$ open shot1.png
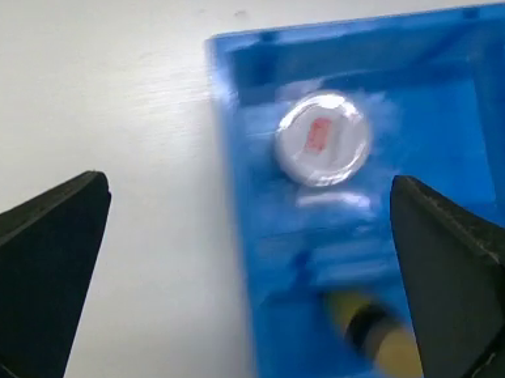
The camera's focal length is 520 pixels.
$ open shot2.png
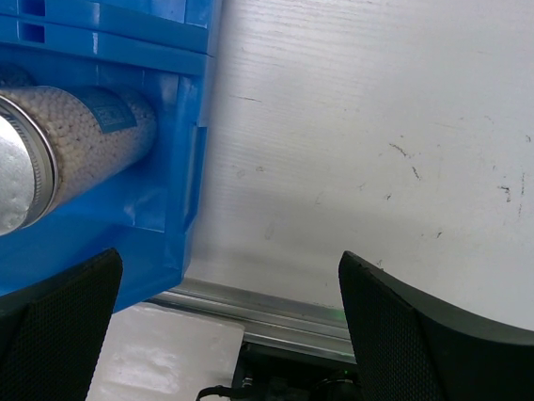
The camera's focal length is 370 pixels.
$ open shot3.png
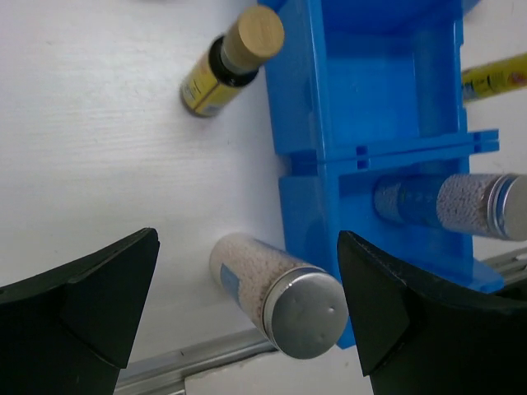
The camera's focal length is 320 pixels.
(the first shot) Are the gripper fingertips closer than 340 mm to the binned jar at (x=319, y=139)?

Yes.

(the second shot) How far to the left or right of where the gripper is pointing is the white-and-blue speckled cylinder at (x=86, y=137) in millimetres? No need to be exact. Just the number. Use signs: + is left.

+70

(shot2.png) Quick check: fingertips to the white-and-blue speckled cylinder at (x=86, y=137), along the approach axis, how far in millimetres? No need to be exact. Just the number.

59

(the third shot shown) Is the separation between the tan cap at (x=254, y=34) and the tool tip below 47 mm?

No.

